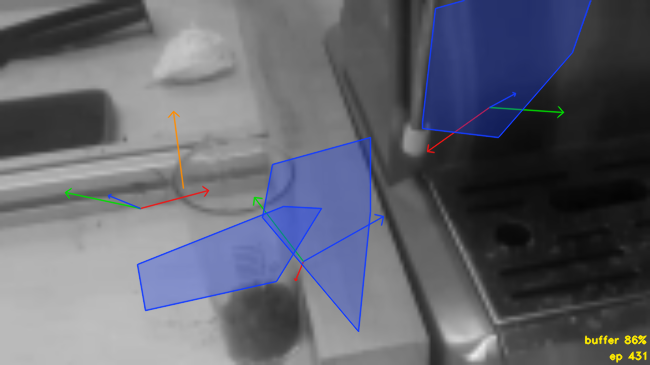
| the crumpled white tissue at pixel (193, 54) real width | 51 mm |
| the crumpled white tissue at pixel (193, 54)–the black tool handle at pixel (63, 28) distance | 114 mm |
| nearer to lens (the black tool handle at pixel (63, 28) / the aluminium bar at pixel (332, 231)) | the aluminium bar |
